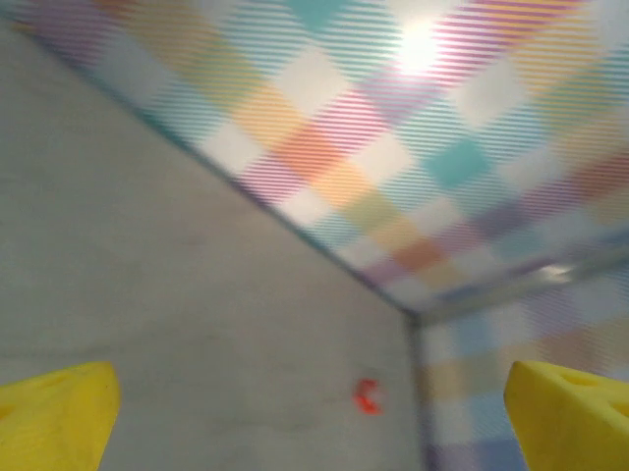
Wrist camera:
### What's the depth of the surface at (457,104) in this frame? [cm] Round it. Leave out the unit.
56

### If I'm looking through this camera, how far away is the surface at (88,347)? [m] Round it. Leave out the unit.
0.38

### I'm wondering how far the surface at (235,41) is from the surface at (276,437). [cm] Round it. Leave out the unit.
52

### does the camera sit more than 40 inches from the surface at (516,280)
nope

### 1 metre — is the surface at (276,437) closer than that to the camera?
yep

